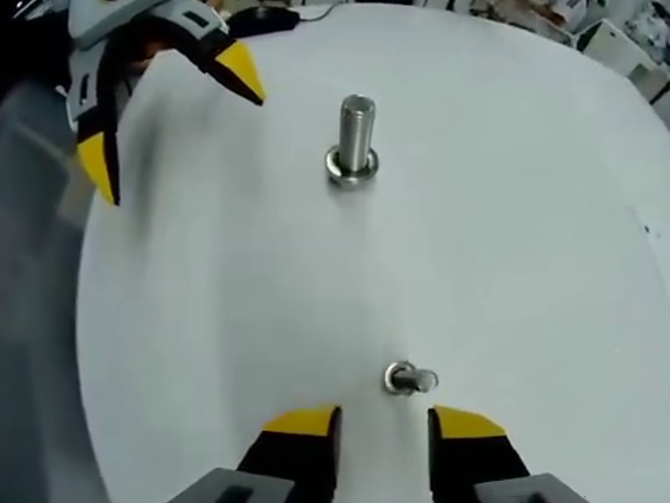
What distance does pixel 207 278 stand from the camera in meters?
0.18

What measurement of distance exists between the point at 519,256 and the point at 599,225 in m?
0.12

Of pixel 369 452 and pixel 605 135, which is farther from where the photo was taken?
pixel 605 135

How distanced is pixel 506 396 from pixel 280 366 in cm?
14.0

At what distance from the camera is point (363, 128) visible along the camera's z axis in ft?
0.51

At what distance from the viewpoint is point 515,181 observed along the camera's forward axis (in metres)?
0.21

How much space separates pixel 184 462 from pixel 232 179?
0.644 feet

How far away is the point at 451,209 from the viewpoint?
0.20 meters

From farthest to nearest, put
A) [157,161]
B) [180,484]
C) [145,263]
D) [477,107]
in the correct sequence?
[477,107] > [157,161] > [145,263] > [180,484]

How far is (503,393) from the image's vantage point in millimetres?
144

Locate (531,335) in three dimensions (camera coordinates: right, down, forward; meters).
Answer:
(0.130, 0.054, 0.159)

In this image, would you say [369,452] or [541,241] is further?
[541,241]

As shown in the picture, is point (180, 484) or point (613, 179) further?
point (613, 179)

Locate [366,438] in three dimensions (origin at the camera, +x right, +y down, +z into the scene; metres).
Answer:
(0.015, 0.103, 0.139)

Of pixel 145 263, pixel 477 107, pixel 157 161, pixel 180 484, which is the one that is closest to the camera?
pixel 180 484

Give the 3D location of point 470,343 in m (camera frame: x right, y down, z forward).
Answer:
(0.081, 0.055, 0.158)

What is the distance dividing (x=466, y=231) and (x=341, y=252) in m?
0.09

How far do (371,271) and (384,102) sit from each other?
0.16 m

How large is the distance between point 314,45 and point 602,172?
1.212 ft

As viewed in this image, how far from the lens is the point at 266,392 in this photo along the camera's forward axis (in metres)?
0.15

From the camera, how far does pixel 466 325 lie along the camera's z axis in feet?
0.54

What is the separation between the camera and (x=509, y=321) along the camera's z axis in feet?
0.54

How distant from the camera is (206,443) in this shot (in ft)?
0.45
